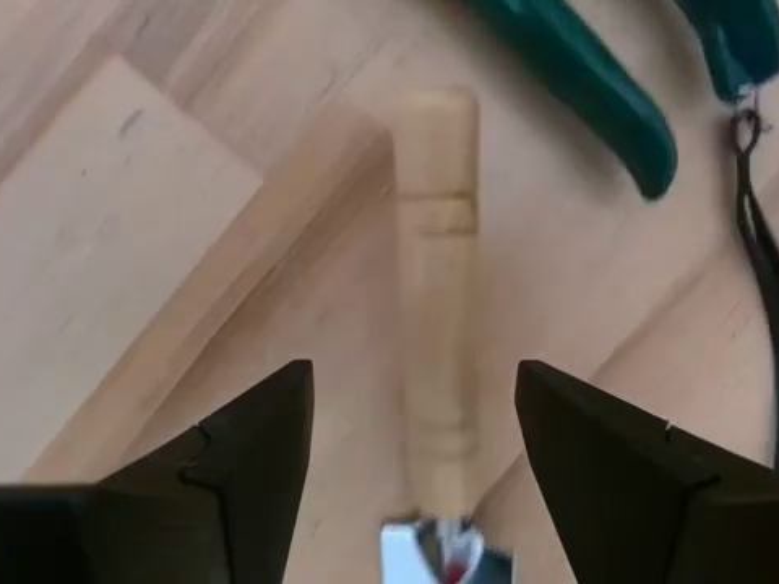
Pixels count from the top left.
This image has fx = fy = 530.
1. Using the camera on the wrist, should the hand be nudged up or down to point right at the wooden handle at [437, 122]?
up
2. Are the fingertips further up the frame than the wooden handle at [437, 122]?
no
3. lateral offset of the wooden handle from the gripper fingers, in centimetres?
right 0.2 cm
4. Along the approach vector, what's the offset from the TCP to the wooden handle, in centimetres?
roughly 0.7 cm
